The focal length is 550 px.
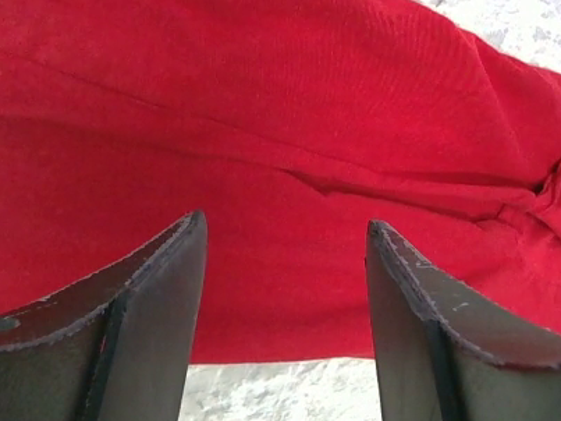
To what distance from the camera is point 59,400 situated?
0.067 meters

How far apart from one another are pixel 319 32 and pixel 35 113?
14.9 cm

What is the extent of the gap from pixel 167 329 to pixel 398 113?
25.0cm

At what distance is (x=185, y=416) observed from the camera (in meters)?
0.324

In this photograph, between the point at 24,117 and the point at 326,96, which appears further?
the point at 326,96

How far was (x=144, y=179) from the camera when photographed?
269 millimetres

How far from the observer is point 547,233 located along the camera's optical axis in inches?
16.59

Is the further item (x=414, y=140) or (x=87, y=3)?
(x=414, y=140)

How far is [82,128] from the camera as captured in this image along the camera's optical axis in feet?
0.816

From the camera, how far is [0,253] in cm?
24.8

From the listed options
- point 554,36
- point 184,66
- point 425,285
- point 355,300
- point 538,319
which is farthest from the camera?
point 538,319

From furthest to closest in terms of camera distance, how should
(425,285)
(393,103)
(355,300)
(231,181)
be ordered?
1. (355,300)
2. (393,103)
3. (231,181)
4. (425,285)

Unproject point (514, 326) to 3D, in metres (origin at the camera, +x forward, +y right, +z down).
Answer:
(0.079, 0.034, 0.017)

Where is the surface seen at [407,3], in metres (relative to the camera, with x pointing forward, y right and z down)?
(0.309, 0.075, -0.122)

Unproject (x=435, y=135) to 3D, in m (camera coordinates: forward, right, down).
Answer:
(0.346, 0.100, -0.048)

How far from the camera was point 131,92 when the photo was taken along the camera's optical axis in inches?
10.04

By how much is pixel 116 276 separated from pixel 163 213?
0.181 meters

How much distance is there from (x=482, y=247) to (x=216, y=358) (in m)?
0.204

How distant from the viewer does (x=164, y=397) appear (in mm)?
115

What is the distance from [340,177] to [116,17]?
0.495 feet

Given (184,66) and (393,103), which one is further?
(393,103)

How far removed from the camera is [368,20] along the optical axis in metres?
0.303

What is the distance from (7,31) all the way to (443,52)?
235mm
